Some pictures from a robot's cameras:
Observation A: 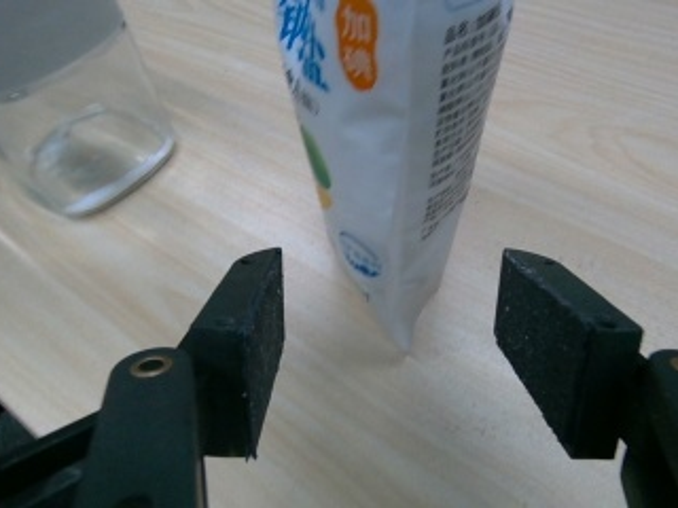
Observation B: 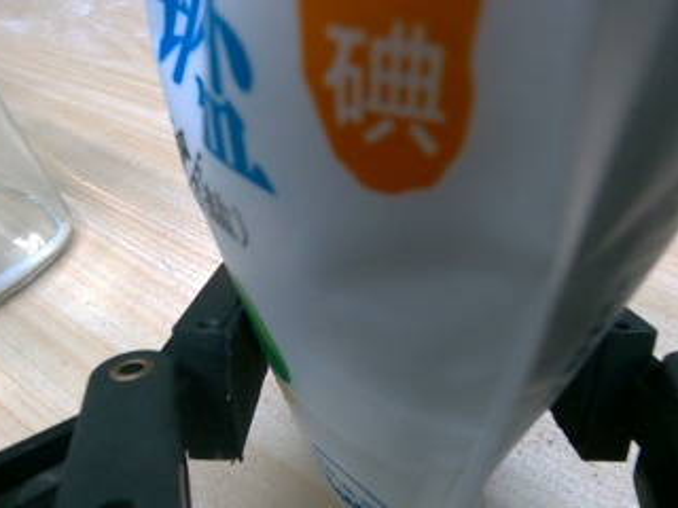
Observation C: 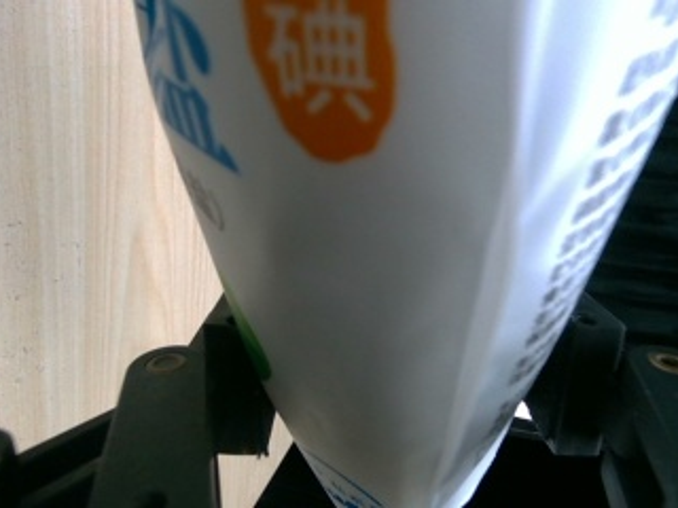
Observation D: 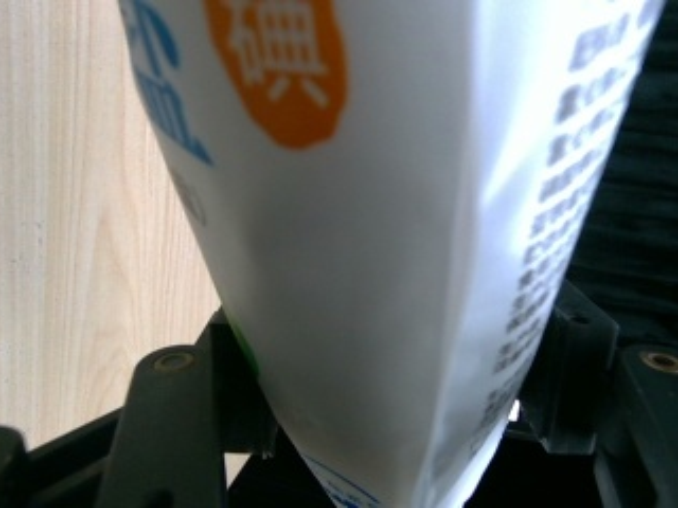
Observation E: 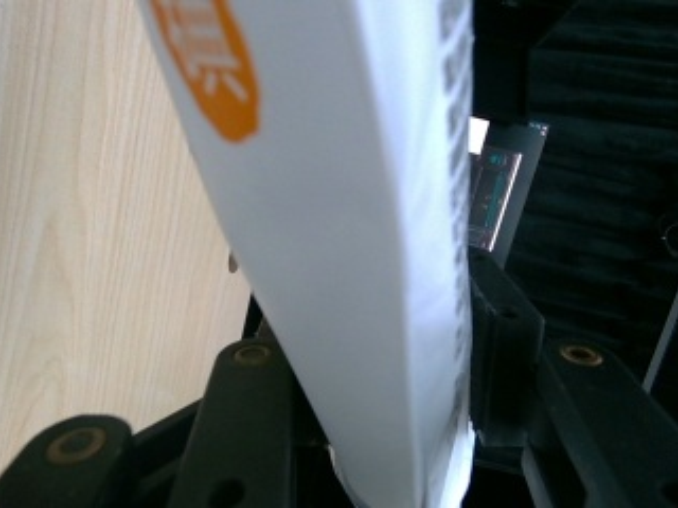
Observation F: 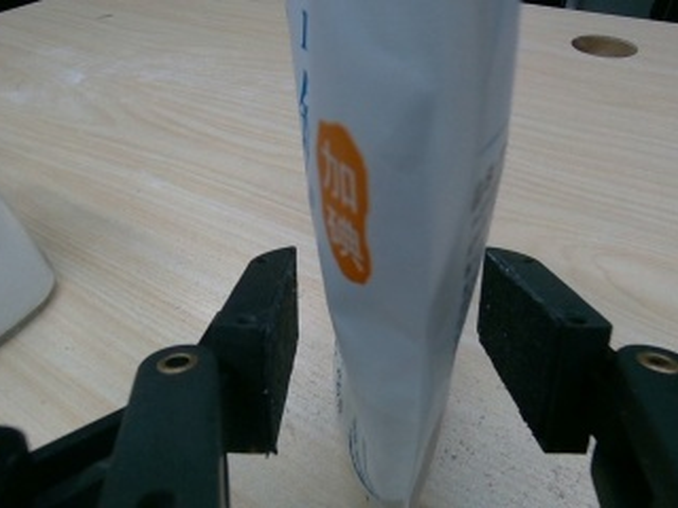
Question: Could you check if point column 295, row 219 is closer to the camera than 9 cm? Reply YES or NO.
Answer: NO.

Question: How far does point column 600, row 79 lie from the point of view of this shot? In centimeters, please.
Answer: 31.8 cm.

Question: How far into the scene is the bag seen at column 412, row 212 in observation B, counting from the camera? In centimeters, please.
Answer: 4.0 cm.

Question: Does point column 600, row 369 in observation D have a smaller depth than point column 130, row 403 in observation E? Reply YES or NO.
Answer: YES.

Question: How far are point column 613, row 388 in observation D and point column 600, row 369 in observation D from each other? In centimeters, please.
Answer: 0.4 cm.

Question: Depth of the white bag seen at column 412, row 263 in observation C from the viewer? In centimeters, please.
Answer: 5.2 cm.

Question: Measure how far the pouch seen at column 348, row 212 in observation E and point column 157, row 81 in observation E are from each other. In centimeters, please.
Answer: 25.8 cm.

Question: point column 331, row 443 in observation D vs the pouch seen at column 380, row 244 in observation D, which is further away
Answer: Point column 331, row 443 in observation D.

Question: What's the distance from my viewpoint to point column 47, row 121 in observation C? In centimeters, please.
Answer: 16.4 cm.

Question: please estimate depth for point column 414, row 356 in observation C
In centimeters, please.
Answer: 6.0 cm.

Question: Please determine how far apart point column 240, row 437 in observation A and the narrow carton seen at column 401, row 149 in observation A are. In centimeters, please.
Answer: 6.7 cm.

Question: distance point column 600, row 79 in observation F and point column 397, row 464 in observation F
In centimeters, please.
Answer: 33.6 cm.

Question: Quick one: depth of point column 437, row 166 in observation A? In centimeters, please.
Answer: 11.2 cm.

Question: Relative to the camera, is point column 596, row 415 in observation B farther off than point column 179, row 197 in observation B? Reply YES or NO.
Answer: NO.

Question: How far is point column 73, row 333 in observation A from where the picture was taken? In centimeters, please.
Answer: 18.3 cm.

